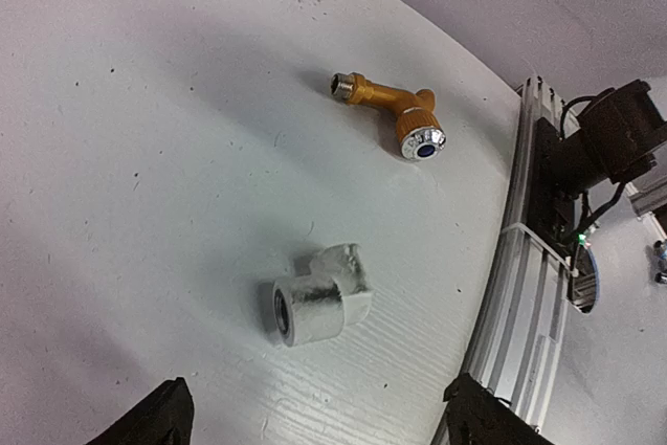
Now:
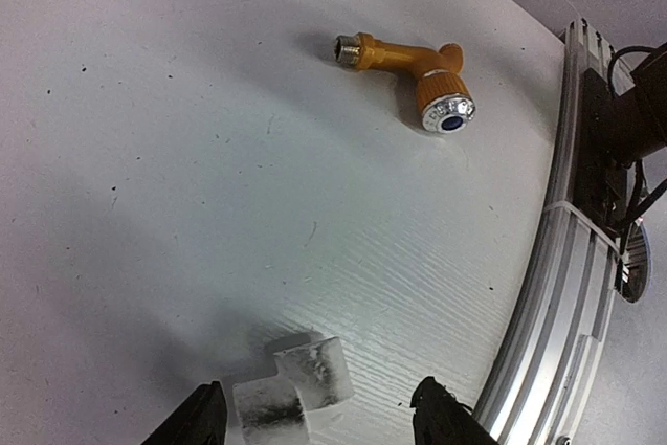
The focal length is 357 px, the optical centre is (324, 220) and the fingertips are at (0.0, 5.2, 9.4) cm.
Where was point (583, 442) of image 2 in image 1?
[552, 434]
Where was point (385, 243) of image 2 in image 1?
[370, 245]
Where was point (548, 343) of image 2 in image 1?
[511, 340]
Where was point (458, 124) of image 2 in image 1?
[430, 152]
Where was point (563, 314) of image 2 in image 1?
[522, 317]
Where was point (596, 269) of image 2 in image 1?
[549, 282]
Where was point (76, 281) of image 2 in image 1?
[93, 252]
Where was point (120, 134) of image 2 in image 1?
[145, 130]
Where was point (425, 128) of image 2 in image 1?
[403, 154]
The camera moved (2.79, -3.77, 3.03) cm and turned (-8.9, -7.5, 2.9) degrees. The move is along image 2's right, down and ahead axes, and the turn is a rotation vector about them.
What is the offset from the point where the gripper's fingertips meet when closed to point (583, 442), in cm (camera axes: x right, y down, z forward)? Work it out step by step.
Match in image 1: (552, 434)
Lens distortion: too large to triangulate
Depth ≈ 19.3 cm
Right of the camera ≈ 20.7 cm
Down from the camera ≈ 17.7 cm
Offset = (right, down, depth) - fingertips = (20.7, 17.7, 19.3) - (0.0, 5.2, 9.4) = (20.7, 12.5, 9.9) cm
Is that point where the fingertips would close? no
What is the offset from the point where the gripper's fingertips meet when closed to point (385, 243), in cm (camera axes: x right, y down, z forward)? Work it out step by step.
Match in image 1: (370, 245)
Lens distortion: small
Corrected for the turn = (370, 245) rotated by (8.9, 7.5, -2.9) degrees = (419, 186)
Disparity in y = 186 - 243 = -57 px
Pixels from centre = 186 - 220 = -34 px
Depth = (focal length · move down - pixels from centre · move ahead) / disparity = (357 · (-3.77) - (-34) · 3.03) / (-57) = (-1345.89 - (-103.02)) / (-57) = -1242.87 / (-57) = 21.8 cm
Right of the camera = (x - centre x) · depth / focal length = (385 - 324) · 21.8 / 357 = 3.7 cm
Down from the camera = (y - centre y) · depth / focal length = (243 - 220) · 21.8 / 357 = 1.4 cm
Offset = (right, down, depth) - fingertips = (3.7, 1.4, 21.8) - (0.0, 5.2, 9.4) = (3.7, -3.8, 12.4) cm
Is that point where the fingertips would close? no
